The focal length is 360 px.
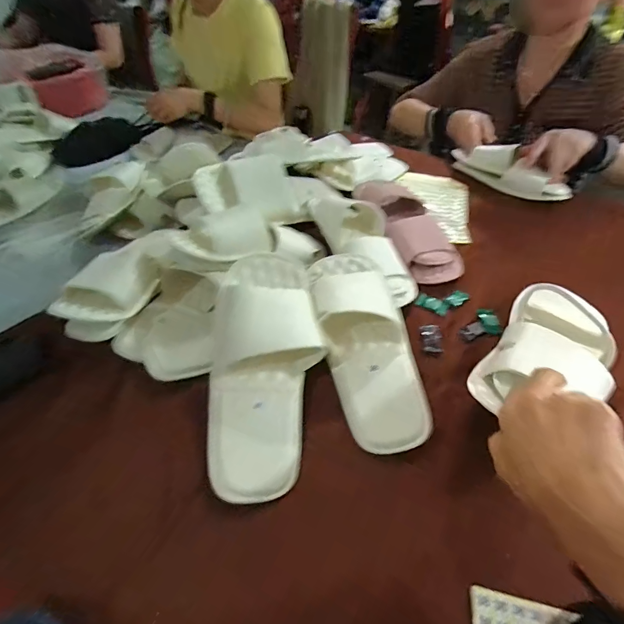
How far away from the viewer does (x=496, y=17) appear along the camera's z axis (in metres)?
1.448

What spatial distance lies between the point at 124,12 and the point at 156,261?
1.472 m

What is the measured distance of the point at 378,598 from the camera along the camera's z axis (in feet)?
1.037

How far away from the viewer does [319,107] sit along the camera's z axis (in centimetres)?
137.1

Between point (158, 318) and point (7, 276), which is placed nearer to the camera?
point (158, 318)

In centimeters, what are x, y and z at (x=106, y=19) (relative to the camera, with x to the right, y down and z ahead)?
(-75.5, -107.3, 130.5)

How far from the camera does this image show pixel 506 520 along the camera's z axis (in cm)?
32.9

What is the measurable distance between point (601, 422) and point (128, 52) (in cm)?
186.1

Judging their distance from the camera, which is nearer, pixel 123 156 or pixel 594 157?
pixel 594 157

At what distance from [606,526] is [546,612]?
5.95 inches

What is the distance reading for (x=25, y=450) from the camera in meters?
0.350

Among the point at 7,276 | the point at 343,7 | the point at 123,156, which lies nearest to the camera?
the point at 7,276

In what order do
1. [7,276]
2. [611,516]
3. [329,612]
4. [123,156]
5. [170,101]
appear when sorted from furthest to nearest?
[123,156]
[170,101]
[7,276]
[329,612]
[611,516]

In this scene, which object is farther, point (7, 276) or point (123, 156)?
point (123, 156)

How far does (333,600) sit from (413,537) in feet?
0.295

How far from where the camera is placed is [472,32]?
59.62 inches

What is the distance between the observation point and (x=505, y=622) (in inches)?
11.21

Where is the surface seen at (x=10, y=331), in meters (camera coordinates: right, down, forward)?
(-0.417, 0.027, 0.492)

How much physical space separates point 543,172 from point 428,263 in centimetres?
36.0

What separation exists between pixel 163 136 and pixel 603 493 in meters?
1.175

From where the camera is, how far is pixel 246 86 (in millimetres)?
925

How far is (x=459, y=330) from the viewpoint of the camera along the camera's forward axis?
1.589 feet

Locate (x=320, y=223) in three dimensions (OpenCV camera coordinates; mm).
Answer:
(14, -144, 578)
